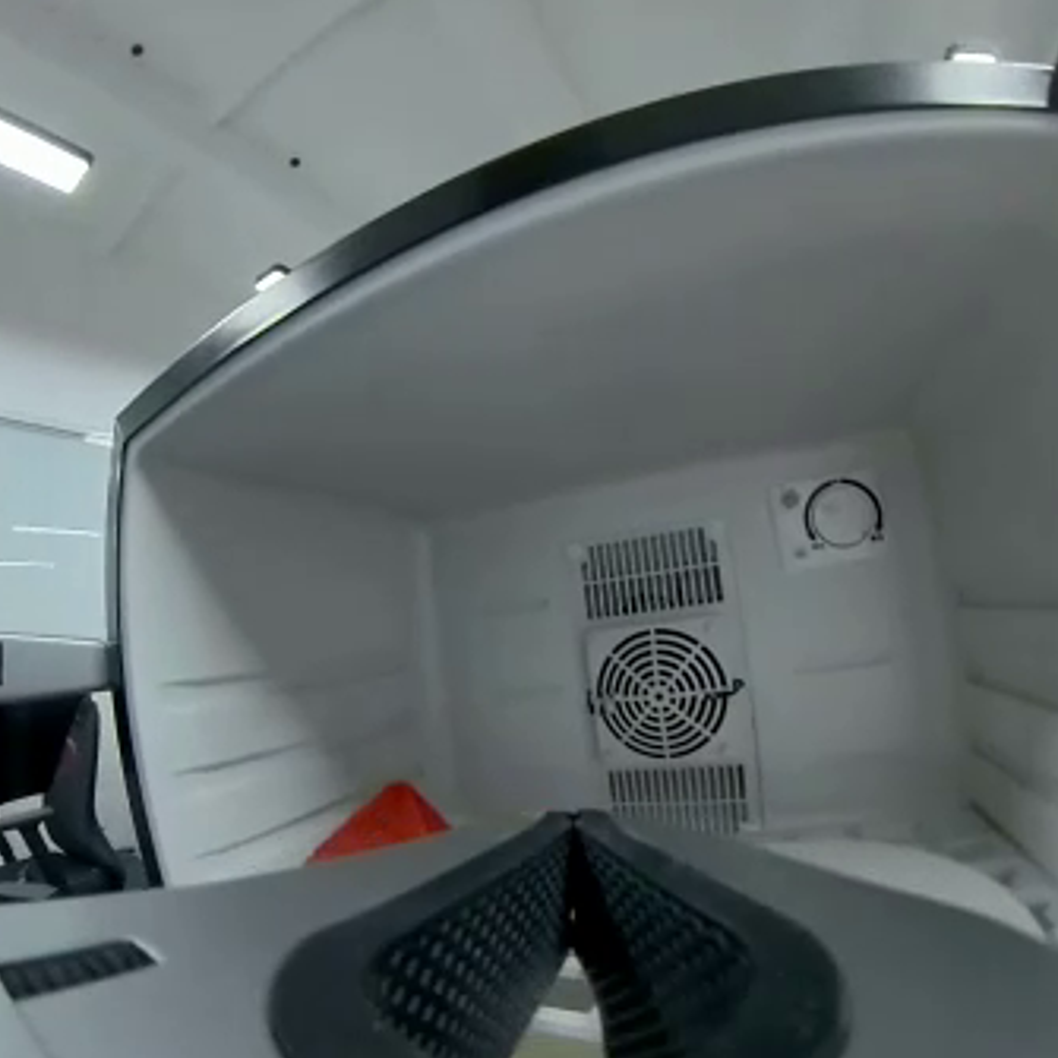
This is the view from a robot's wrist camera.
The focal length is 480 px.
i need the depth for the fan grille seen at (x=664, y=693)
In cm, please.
28.9 centimeters

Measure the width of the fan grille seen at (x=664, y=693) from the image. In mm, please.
83 millimeters

